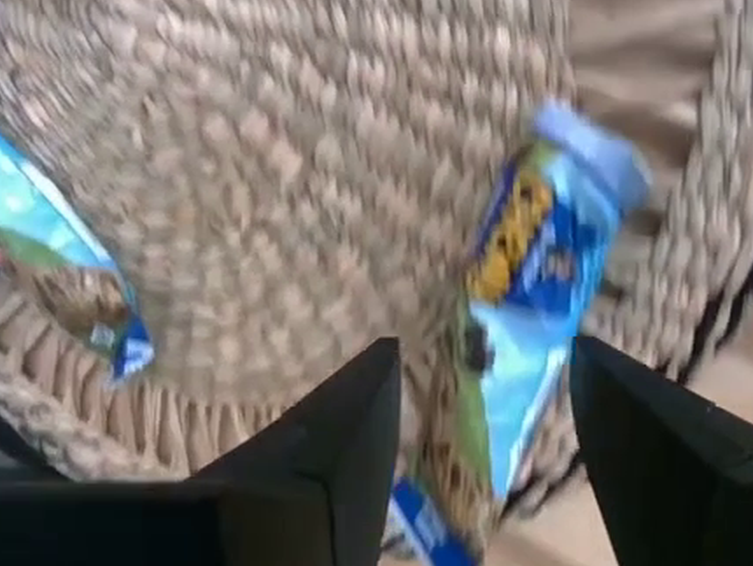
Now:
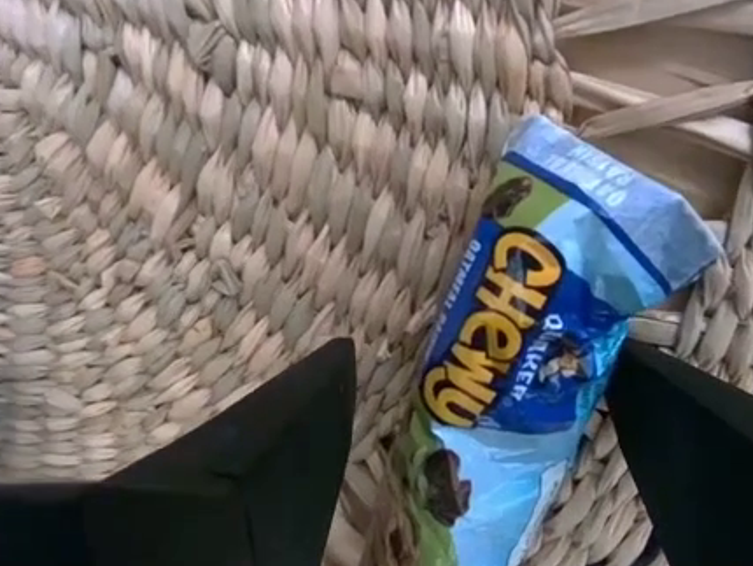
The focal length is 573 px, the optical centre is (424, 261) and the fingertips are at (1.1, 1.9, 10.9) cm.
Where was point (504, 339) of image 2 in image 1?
[516, 245]
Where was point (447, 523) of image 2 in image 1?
[477, 373]
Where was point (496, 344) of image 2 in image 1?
[511, 249]
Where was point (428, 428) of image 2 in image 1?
[467, 310]
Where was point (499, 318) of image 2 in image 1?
[514, 232]
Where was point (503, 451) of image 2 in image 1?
[518, 327]
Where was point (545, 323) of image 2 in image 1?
[543, 233]
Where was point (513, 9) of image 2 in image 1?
[536, 29]
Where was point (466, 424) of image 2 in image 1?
[492, 306]
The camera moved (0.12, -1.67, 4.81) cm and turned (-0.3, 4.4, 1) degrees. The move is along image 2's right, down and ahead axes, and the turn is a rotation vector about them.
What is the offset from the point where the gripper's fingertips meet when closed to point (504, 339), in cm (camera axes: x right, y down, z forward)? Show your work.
Same point in image 1: (516, 245)
Lens distortion: small
With the camera's turn undone = (516, 245) rotated by (0.3, -4.4, -1) degrees = (471, 241)
Disparity in y = 241 - 339 = -98 px
Pixels from centre = 241 - 261 = -20 px
Depth = (focal length * move down - pixels from centre * move ahead) / disparity = (573 * (-1.67) - (-20) * 4.81) / (-98) = (-956.91 - (-96.2)) / (-98) = -860.71 / (-98) = 8.8 cm
Right of the camera = (x - centre x) * depth / focal length = (504 - 424) * 8.8 / 573 = 1.2 cm
Down from the camera = (y - centre y) * depth / focal length = (339 - 261) * 8.8 / 573 = 1.2 cm
From the fingertips = (right, down, depth) - fingertips = (1.2, 1.2, 8.8) - (1.1, 1.9, 10.9) = (0.1, -0.7, -2.1) cm
Between the fingers? maybe
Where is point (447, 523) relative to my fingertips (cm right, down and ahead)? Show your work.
Same point in image 1: (477, 373)
Lens distortion: small
With the camera's turn undone = (477, 373) rotated by (0.3, -4.4, -1) degrees = (435, 369)
Disparity in y = 369 - 523 = -154 px
Pixels from centre = 369 - 261 = 108 px
Depth = (focal length * move down - pixels from centre * move ahead) / disparity = (573 * (-1.67) - 108 * 4.81) / (-154) = (-956.91 - 519.48) / (-154) = -1476.39 / (-154) = 9.6 cm
Right of the camera = (x - centre x) * depth / focal length = (447 - 424) * 9.6 / 573 = 0.4 cm
Down from the camera = (y - centre y) * depth / focal length = (523 - 261) * 9.6 / 573 = 4.4 cm
From the fingertips = (right, down, depth) - fingertips = (0.4, 4.4, 9.6) - (1.1, 1.9, 10.9) = (-0.7, 2.5, -1.3) cm
Between the fingers? no
